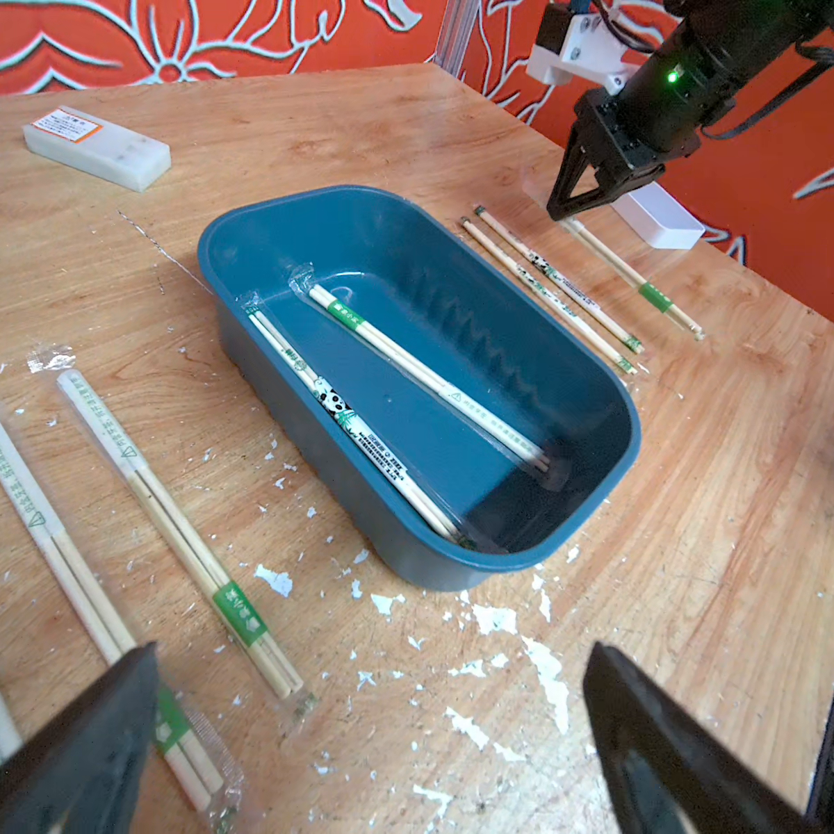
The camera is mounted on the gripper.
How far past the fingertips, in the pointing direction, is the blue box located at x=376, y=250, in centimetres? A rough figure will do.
30 cm ahead.

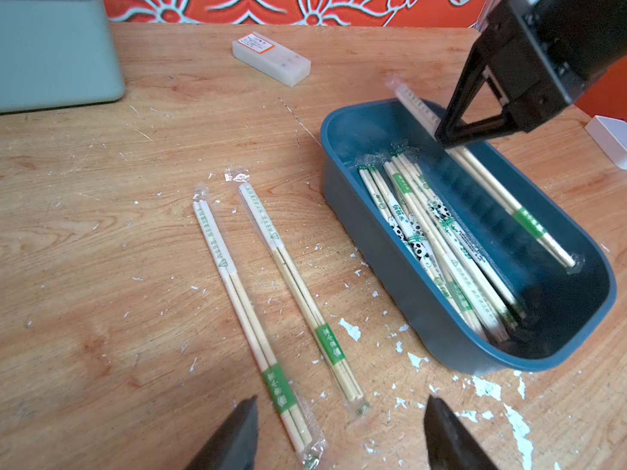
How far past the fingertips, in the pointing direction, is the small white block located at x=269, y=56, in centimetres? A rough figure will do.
39 cm ahead.

